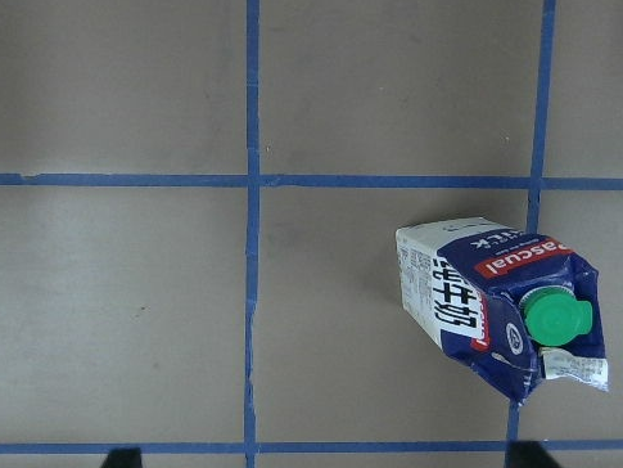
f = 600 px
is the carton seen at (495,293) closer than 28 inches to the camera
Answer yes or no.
yes
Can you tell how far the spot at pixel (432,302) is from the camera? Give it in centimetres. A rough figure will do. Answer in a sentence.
The depth of the spot at pixel (432,302) is 42 centimetres.
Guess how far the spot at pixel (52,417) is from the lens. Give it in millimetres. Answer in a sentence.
From the lens, the spot at pixel (52,417) is about 508 millimetres away.
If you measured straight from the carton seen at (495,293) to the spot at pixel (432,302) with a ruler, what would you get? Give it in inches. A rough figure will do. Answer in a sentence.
The real-world distance between the carton seen at (495,293) and the spot at pixel (432,302) is approximately 4 inches.
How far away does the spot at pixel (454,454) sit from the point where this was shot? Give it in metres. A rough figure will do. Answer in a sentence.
Seen from the camera, the spot at pixel (454,454) lies at a depth of 0.55 metres.
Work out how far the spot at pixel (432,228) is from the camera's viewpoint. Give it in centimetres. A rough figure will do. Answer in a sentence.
The spot at pixel (432,228) lies at roughly 47 centimetres from the camera.
